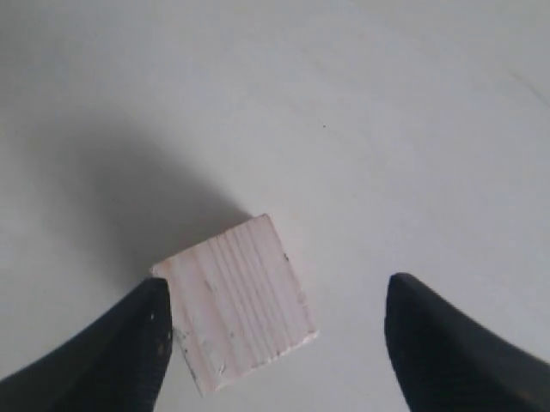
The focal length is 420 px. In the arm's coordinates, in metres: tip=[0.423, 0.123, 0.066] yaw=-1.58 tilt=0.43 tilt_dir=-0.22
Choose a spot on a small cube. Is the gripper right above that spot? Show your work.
Small cube: pixel (241, 313)
Spot straight below the gripper: (265, 285)
Error right in the image ≈ -0.008 m
Error up in the image ≈ -0.009 m
Image right, in the arm's axes = (cos(yaw), sin(yaw)) = (cos(-1.58), sin(-1.58)) = (-0.009, -1.000)
Image up, in the arm's axes = (-sin(yaw), cos(yaw)) = (1.000, -0.009)
Move = error right * image right + error up * image up = -0.008 * (-0.009, -1.000) + (-0.009) * (1.000, -0.009) = (-0.009, 0.008) m
Goal = tip + move = (0.423, 0.123) + (-0.009, 0.008) = (0.414, 0.131) m
Distance to move = sqrt((-0.009)^2 + 0.008^2) = 0.012 m
Lined up (within 0.02 m)? 0.012 < 0.02, so yes
